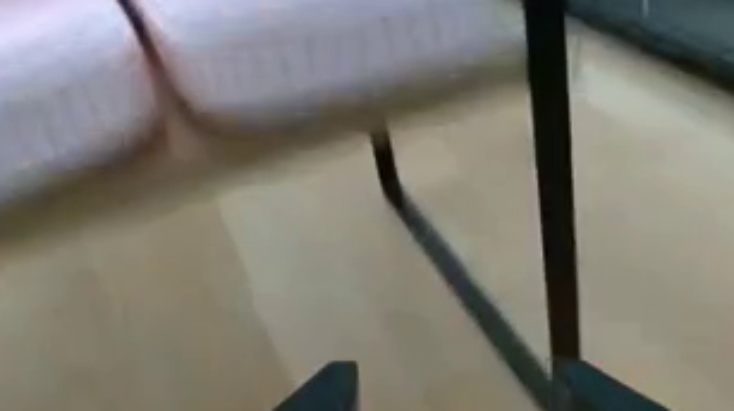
1. Find the depth of pixel (x=68, y=22).
I'd say 20.0 cm.
2. I want to know how far pixel (x=364, y=388) is from the camera.
I'd say 31.2 cm.
3. Where along the depth axis is pixel (x=257, y=187), counting from the camera?
Maybe 48.8 cm.
4. is pixel (x=460, y=393) nearer to camera compared to pixel (x=462, y=204)
yes
5. pixel (x=271, y=323) vs pixel (x=283, y=221), which is further away
pixel (x=283, y=221)
